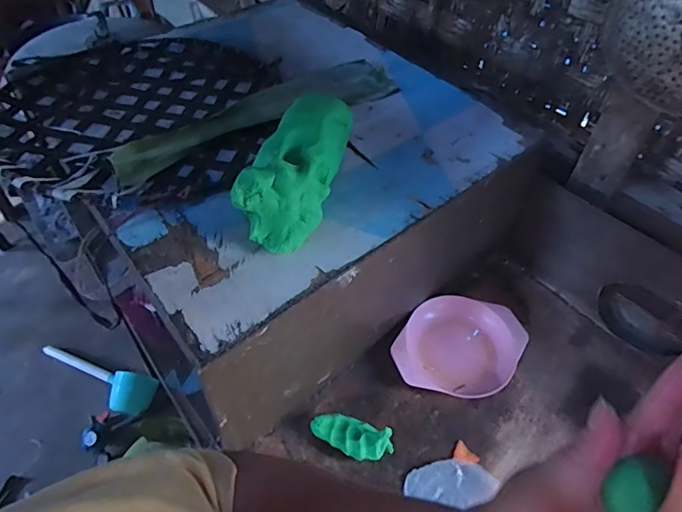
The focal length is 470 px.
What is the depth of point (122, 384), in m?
1.315
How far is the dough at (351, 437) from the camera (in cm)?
57.6
